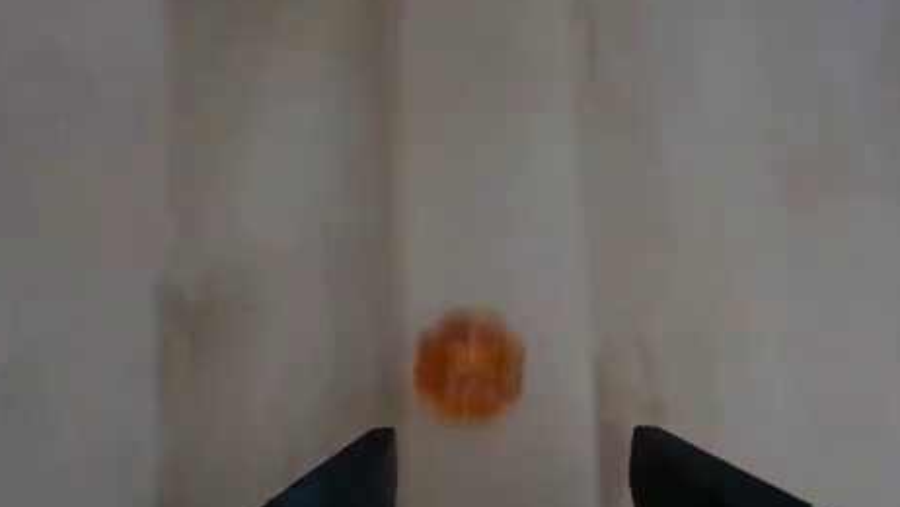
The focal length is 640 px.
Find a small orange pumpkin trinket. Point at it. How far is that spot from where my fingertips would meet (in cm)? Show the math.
Where the fingertips would meet: at (512, 449), depth: about 10.9 cm
Small orange pumpkin trinket: at (468, 361), depth: about 13.5 cm
Forward = object depth - fingertip depth = 13.5 - 10.9 = 2.6 cm
Right of the fingertips: about -0.7 cm
Down from the fingertips: about -1.4 cm
Total distance = sqrt(forward^2 + right^2 + down^2) = sqrt(2.6^2 + (-0.7)^2 + (-1.4)^2) = 3.0 cm
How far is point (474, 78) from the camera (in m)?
0.148
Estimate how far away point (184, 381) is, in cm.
12.8
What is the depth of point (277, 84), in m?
0.141
